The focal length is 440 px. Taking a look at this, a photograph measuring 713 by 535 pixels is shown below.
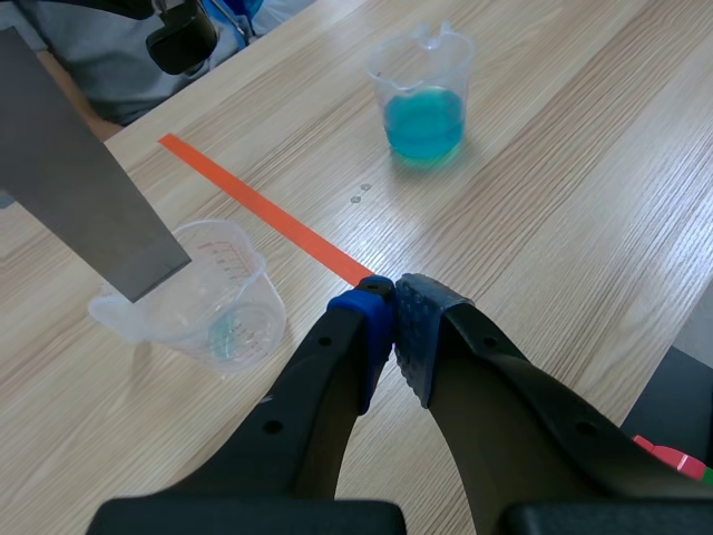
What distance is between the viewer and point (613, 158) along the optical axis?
0.394 metres

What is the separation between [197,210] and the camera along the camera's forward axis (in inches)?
17.35

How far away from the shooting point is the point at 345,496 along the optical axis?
27.9 centimetres

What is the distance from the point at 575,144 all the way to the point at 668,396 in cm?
23.6

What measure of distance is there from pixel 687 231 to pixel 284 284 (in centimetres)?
32.9

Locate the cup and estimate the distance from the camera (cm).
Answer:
[202, 311], 36.8 cm

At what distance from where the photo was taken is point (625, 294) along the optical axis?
323mm

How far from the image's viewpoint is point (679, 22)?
486 millimetres

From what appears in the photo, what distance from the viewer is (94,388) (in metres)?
0.348

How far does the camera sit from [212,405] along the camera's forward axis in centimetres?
32.6

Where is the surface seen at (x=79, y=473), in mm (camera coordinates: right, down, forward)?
(-202, 142, 312)

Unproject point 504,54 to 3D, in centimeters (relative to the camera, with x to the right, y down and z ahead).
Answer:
(16.8, -25.9, 50.4)

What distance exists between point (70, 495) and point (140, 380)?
8.8 centimetres

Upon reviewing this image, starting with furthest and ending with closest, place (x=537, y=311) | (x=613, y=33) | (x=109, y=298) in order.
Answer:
(x=613, y=33), (x=537, y=311), (x=109, y=298)

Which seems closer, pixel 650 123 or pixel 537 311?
pixel 537 311

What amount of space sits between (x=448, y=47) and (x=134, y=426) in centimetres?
41.6

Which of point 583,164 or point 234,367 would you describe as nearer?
point 234,367

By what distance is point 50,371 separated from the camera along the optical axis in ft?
1.189
